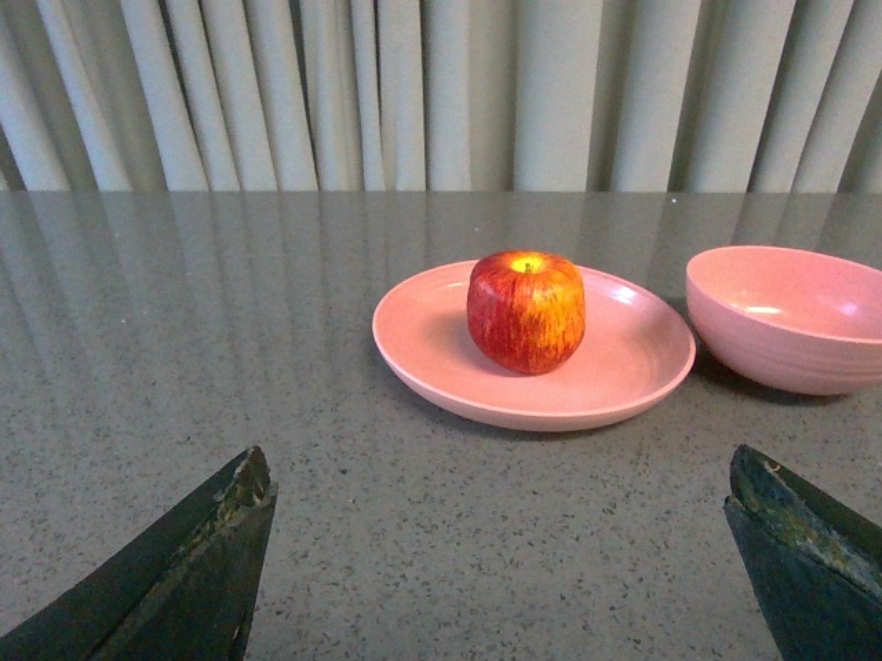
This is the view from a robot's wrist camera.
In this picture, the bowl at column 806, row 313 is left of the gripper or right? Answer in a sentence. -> To reach the bowl, the hand has to go right.
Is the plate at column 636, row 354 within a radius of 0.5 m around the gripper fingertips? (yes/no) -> Yes
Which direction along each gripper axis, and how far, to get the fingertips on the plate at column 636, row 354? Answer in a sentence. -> Measured from the fingertips in gripper coordinates, the plate at column 636, row 354 lies 0.12 m to the right, 0.12 m down and 0.22 m forward.
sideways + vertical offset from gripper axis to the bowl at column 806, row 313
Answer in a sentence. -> The sideways and vertical offset from the gripper's axis to the bowl at column 806, row 313 is 0.24 m to the right and 0.10 m down.
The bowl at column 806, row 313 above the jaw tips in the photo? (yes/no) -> Yes.
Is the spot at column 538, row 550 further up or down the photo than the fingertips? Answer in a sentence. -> The spot at column 538, row 550 is further down in the photo.
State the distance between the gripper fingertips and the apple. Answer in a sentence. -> The straight-line distance between the gripper tips and the apple is 0.20 m.
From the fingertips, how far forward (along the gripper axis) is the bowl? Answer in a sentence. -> Along the tool axis, the bowl sits beyond the tool tip by 0.25 m.
